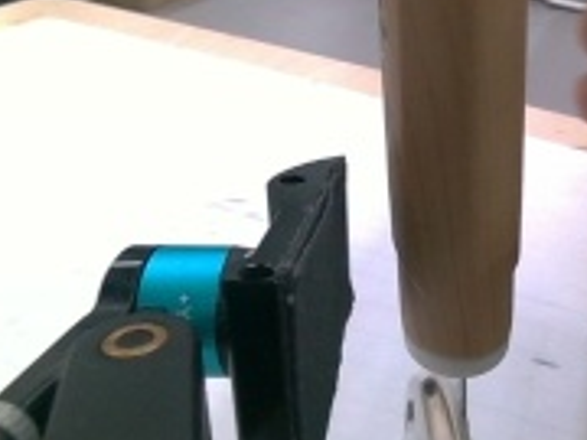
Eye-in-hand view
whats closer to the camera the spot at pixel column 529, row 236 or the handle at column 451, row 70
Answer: handle at column 451, row 70
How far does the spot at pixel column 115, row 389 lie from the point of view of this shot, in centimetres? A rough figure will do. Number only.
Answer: 6
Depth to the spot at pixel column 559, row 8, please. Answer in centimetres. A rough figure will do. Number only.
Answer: 331
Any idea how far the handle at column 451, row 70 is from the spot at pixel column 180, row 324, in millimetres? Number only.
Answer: 44
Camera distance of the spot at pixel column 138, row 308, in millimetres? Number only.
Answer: 83
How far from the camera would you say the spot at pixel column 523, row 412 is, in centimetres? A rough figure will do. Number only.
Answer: 28
